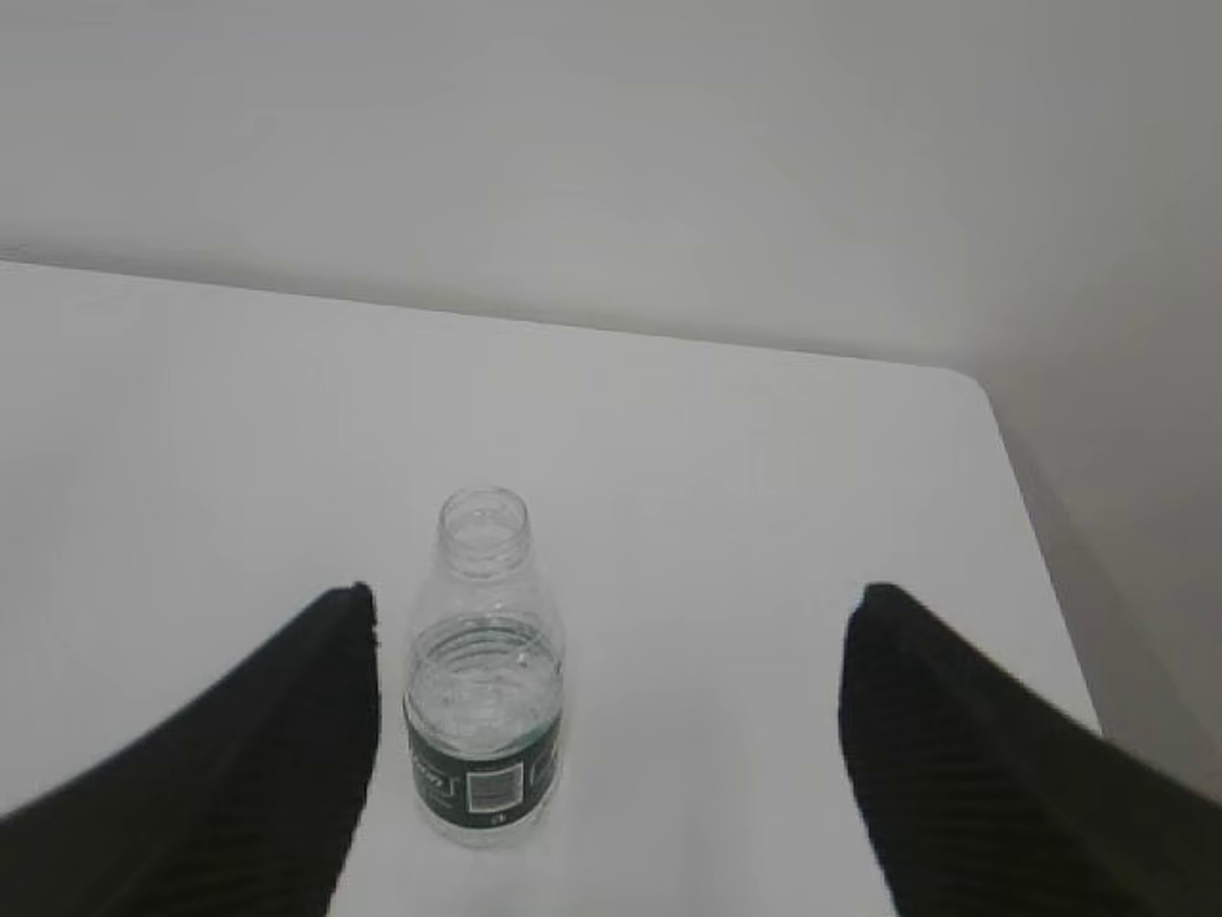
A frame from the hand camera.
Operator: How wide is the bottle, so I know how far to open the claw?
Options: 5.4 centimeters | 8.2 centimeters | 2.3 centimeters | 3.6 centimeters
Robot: 5.4 centimeters
